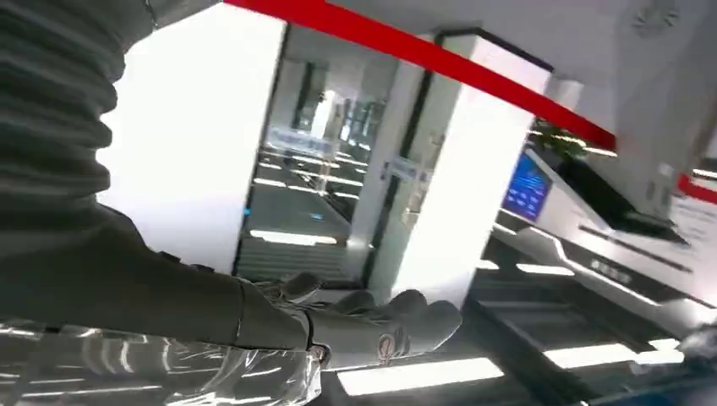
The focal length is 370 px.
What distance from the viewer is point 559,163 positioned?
99.2cm

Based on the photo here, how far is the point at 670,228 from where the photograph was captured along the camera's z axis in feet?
3.209
